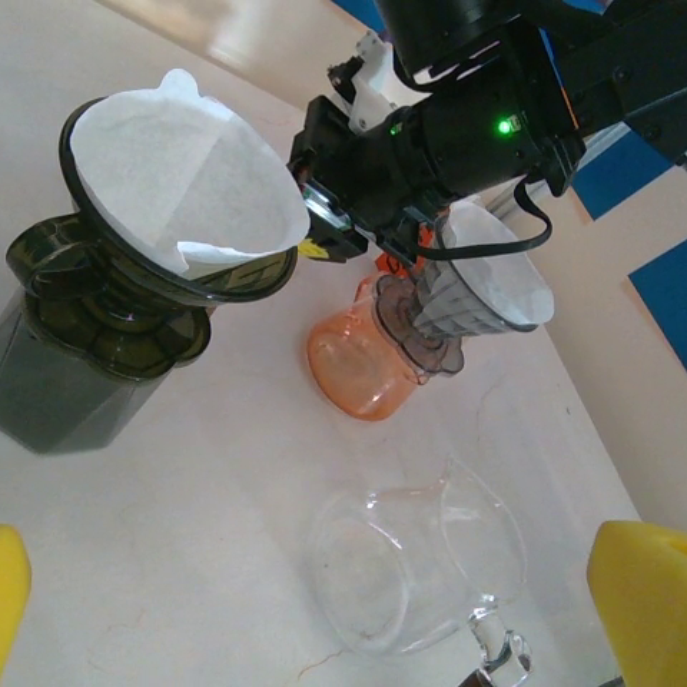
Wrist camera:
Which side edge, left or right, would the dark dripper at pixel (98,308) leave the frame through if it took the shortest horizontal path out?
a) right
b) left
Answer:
b)
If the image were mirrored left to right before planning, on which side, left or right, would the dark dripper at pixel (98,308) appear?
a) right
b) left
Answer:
a)
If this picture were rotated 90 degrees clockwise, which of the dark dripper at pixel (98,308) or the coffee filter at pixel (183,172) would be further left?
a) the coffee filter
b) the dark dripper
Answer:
b)
